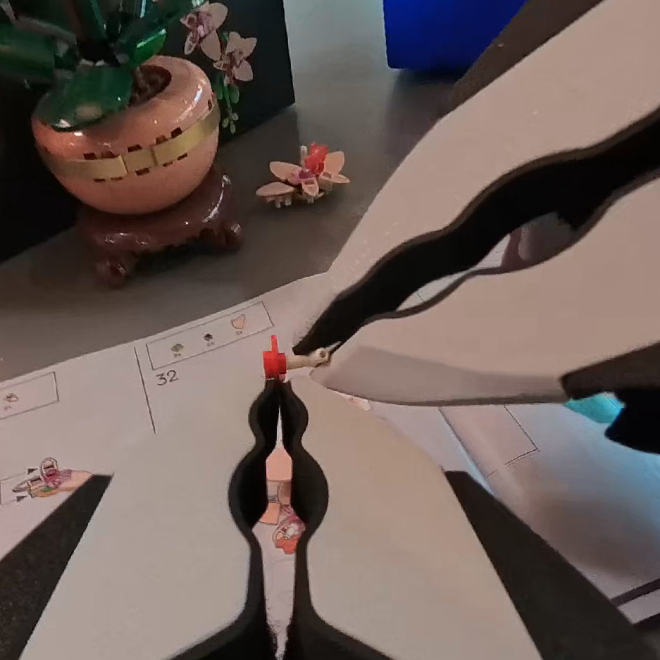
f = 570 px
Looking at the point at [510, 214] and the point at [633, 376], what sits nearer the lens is the point at [633, 376].
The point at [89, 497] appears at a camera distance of 8.5 cm.
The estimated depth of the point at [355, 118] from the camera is 38.2 cm.
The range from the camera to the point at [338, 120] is 38.2 cm.
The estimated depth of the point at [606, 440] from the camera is 19.3 cm.
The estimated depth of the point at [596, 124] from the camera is 11.1 cm.
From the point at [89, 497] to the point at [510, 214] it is 9.6 cm.
